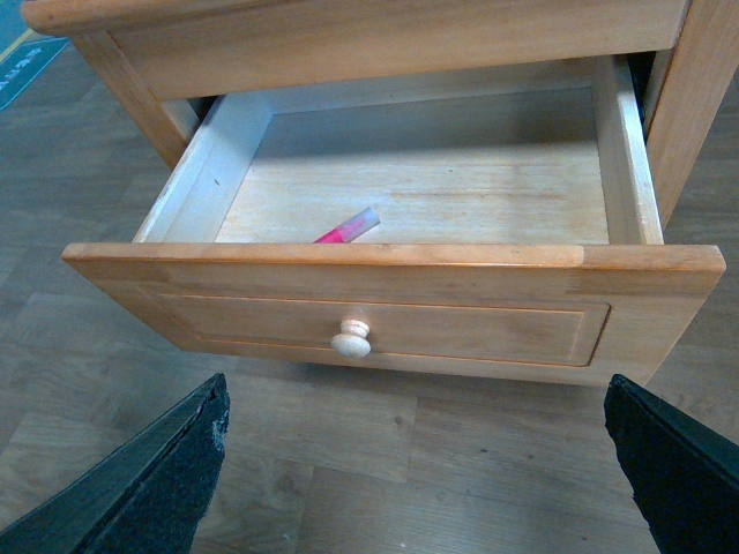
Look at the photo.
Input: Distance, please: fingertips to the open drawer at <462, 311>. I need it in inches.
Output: Close to 6.4 in.
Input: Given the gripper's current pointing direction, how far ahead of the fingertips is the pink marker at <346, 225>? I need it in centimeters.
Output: About 28.6 cm along the axis.
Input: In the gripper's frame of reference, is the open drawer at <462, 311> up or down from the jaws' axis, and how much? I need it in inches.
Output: The gripper should go 2.8 in down.
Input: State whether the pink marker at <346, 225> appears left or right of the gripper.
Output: Left.
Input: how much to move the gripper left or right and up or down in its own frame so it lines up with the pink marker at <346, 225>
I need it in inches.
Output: Move the gripper 1.1 in left and 3.3 in down.
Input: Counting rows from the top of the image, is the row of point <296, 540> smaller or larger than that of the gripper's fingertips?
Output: The row number is larger for point <296, 540>.
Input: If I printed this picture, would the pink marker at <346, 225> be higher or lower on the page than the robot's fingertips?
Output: In the picture, the pink marker at <346, 225> appears higher than the robot's fingertips.
